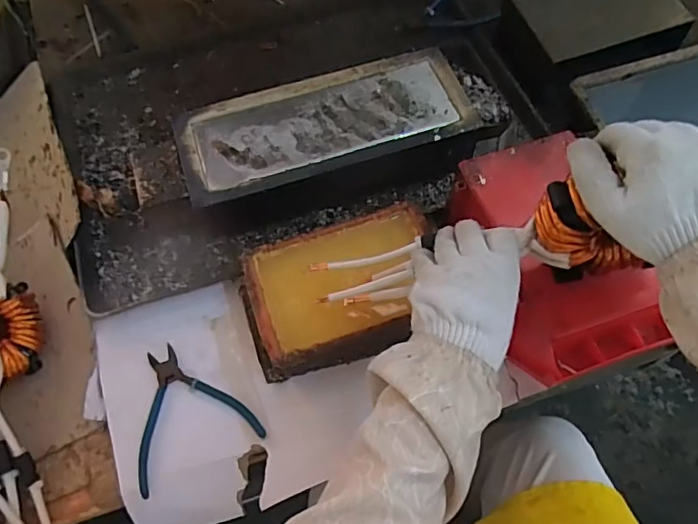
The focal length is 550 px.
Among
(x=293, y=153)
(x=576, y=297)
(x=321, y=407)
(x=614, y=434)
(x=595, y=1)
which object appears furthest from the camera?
(x=614, y=434)

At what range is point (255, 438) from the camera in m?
0.56

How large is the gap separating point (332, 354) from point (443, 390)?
7.58 inches

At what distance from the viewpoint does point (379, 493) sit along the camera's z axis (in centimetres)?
32.9

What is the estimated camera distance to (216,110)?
2.157 ft

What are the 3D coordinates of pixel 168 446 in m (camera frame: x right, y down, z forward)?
(-0.179, 0.184, 0.549)

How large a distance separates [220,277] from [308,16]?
1.516 ft

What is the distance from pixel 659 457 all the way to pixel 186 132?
125.8cm

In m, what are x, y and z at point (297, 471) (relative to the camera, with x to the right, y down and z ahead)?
(-0.050, 0.204, 0.538)

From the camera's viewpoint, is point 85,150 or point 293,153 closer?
point 293,153

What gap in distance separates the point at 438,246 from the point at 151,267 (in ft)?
1.18

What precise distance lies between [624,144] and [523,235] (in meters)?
0.12

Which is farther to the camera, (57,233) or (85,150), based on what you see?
(85,150)

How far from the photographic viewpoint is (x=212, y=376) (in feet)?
1.94

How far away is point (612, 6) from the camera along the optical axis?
72.5cm

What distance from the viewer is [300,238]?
595 millimetres

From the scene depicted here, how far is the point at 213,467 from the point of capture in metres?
0.55

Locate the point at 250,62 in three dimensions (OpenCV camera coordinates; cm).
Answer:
(-14.4, -29.1, 80.7)

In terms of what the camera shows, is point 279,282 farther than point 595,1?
No

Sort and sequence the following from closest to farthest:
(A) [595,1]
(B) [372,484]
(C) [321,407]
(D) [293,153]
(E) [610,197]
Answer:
1. (B) [372,484]
2. (E) [610,197]
3. (C) [321,407]
4. (D) [293,153]
5. (A) [595,1]

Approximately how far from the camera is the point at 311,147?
2.062 ft

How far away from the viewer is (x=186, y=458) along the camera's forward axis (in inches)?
21.48

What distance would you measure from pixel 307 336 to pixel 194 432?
15.1cm
